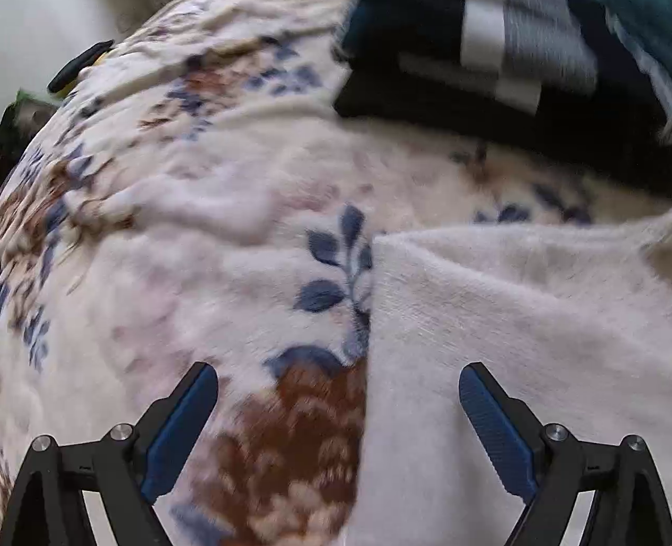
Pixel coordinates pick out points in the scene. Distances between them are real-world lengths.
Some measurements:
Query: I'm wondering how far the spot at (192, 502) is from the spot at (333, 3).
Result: ~0.50 m
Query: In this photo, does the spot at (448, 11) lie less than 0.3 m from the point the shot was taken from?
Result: yes
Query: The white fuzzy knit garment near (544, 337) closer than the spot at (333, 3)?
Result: yes
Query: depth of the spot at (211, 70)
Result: Looks like 0.27 m.
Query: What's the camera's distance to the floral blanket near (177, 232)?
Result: About 0.19 m from the camera.
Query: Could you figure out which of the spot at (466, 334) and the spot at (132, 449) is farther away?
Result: Probably the spot at (466, 334).
